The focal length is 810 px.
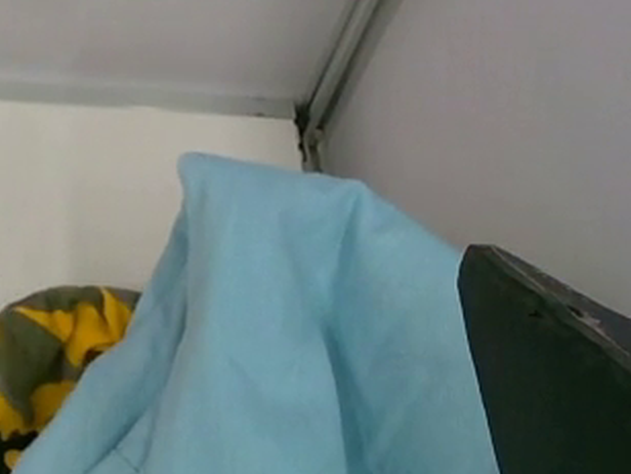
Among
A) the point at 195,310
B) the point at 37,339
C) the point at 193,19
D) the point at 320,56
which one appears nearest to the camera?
the point at 195,310

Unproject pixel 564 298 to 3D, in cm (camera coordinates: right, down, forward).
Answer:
(3.5, 0.8, 11.9)

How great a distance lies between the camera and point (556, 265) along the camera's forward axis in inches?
19.04

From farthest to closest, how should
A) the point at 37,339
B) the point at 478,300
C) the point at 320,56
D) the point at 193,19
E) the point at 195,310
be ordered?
the point at 320,56 > the point at 193,19 > the point at 37,339 > the point at 195,310 > the point at 478,300

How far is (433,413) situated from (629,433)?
0.280 m

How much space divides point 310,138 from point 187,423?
47.2cm

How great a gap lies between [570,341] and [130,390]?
0.972ft

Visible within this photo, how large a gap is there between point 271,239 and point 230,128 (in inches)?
14.61

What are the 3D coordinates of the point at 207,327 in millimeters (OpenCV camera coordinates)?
(-47, 39, 354)

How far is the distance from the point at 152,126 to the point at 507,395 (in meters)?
0.612

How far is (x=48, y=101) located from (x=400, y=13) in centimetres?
31.6

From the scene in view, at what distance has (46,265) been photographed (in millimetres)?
606

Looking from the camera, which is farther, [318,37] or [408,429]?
[318,37]

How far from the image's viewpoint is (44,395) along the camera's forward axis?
0.409 meters

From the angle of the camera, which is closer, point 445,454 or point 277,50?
point 445,454

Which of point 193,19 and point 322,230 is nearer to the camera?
point 322,230

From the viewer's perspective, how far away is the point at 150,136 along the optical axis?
2.290 ft

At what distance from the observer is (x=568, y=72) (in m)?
0.468

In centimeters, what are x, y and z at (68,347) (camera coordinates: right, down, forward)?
(-12.7, 5.7, 41.1)

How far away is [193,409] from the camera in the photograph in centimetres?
33.8

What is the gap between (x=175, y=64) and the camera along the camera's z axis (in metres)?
0.715

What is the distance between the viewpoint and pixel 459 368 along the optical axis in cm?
36.7

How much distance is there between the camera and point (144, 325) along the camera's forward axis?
40.2 centimetres
